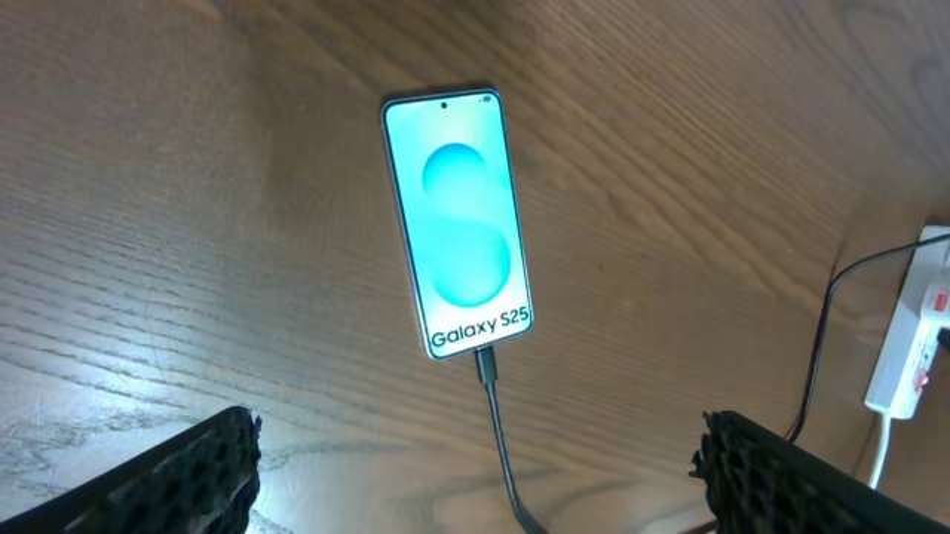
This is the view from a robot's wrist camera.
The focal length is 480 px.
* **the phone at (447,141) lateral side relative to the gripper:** left
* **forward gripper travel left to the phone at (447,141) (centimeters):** 19.5
